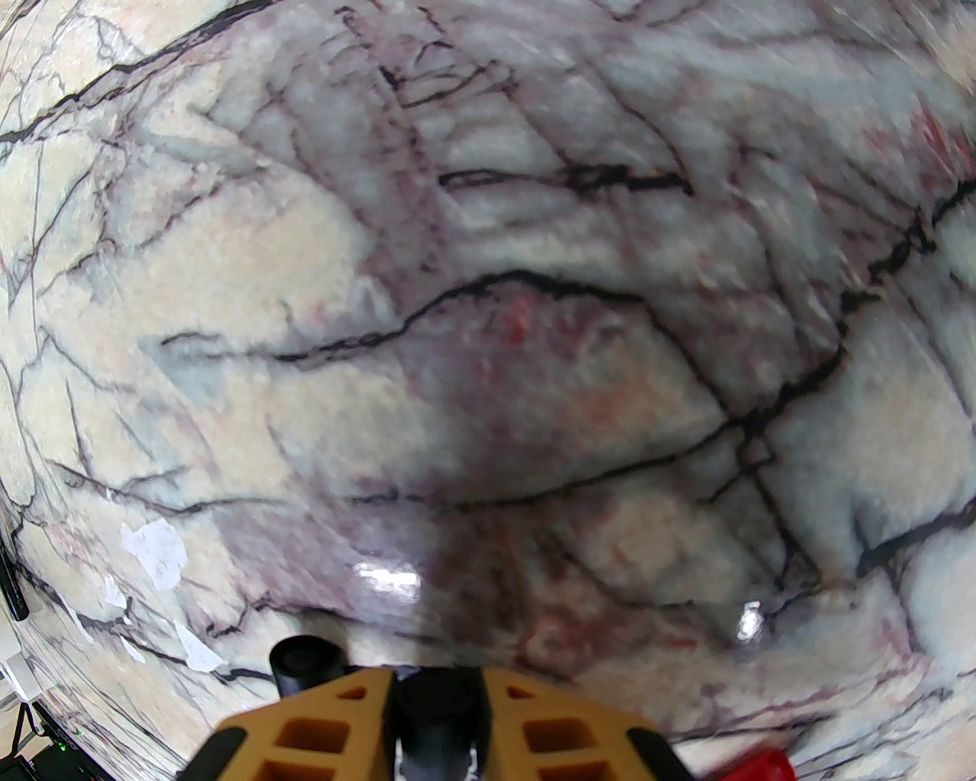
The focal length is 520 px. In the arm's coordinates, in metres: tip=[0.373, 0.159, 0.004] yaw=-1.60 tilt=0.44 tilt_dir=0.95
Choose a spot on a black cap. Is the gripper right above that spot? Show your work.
Black cap: at (436, 717)
Going straight down, the gripper lands at: (452, 650)
Offset right in the picture ≈ 0.003 m
Offset up in the picture ≈ -0.002 m
Picture right, in the arm's axes = (cos(yaw), sin(yaw)) = (cos(-1.60), sin(-1.60)) = (-0.029, -1.000)
Picture up, in the arm's axes = (-sin(yaw), cos(yaw)) = (1.000, -0.029)
Move = offset right × picture right + offset up × picture up = 0.003 × (-0.029, -1.000) + (-0.002) × (1.000, -0.029) = (-0.002, -0.003) m
Target = tip + move = (0.373, 0.159) + (-0.002, -0.003) = (0.371, 0.156) m
Length of the move = √((-0.002)² + (-0.003)²) = 0.004 m
Lined up (within 0.02 m)? 0.004 < 0.02, so yes
